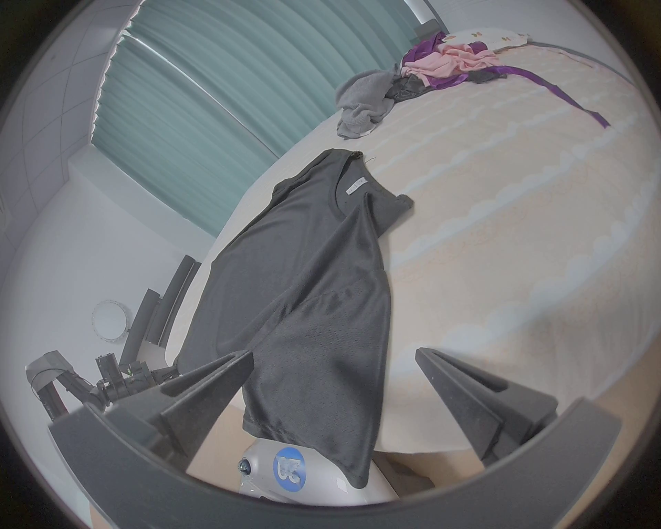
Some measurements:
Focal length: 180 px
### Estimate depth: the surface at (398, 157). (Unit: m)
0.214 m

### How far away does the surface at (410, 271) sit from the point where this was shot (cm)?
12.8 cm

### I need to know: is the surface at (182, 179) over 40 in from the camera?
yes

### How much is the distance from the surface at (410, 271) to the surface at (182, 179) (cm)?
262.2 cm

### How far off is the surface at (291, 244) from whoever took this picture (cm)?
26.5 cm

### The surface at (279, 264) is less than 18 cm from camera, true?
no

